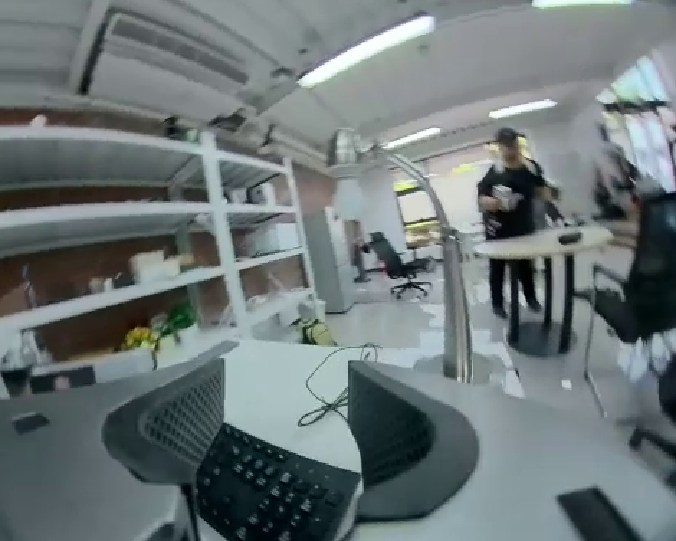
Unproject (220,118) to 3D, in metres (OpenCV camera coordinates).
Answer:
(-1.184, -1.630, 1.753)

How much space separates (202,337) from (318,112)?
3.25 metres

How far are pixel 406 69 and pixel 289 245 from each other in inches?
106.69

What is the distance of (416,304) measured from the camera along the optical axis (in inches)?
116.94

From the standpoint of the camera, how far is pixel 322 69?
1.46 meters

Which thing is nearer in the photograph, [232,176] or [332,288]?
[232,176]

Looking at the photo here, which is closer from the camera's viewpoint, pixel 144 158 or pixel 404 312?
pixel 144 158

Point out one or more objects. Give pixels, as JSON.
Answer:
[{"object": "black full-size keyboard", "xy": [269, 497]}]

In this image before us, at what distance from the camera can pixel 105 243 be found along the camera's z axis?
3.196 feet

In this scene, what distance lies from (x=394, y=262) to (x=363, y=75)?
265.6cm

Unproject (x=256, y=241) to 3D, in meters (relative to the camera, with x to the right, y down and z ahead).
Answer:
(-0.745, -0.269, 1.886)

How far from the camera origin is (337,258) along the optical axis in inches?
120.95

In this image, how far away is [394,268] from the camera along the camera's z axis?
3.42 meters

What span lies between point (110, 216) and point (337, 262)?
2.62 meters

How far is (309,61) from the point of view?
1.70 metres

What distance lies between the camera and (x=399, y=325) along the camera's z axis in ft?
8.10

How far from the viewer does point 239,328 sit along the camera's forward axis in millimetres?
1352
